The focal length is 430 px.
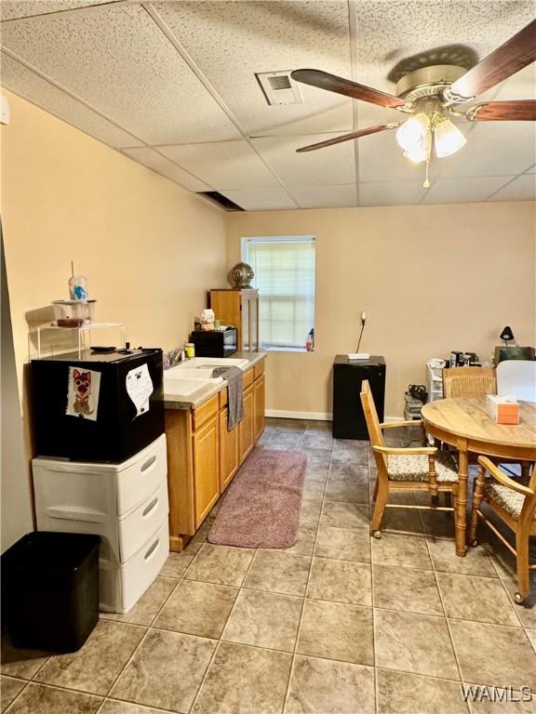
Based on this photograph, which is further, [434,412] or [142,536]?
[434,412]

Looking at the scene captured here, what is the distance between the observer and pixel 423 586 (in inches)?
91.3

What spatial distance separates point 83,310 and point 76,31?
48.0 inches

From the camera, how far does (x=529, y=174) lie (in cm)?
343

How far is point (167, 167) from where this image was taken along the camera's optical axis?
325 cm

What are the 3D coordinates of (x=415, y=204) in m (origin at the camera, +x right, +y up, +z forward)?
(1.58, 1.64, 4.61)

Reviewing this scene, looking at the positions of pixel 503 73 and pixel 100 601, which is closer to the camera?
pixel 503 73

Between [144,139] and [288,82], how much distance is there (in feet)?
3.76

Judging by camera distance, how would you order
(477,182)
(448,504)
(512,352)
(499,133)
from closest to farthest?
(499,133) < (448,504) < (477,182) < (512,352)

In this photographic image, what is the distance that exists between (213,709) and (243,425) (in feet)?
7.26

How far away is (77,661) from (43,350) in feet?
4.73

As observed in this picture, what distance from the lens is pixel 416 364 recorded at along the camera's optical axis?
4.87m

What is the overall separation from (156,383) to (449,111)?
1.91 metres

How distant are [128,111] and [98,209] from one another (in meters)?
0.65

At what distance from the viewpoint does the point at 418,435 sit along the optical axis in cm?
464

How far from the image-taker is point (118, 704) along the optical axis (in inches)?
65.0

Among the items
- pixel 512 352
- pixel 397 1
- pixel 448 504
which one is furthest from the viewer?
pixel 512 352

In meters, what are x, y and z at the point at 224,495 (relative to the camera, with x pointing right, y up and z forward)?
(-0.33, -1.07, 3.32)

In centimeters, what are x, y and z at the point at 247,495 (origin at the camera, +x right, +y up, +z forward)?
(-16, -107, 332)

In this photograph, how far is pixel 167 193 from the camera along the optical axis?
3570 millimetres

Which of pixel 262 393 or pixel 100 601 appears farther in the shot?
pixel 262 393

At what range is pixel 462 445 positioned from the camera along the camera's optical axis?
2.50 metres

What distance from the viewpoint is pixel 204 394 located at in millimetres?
2668
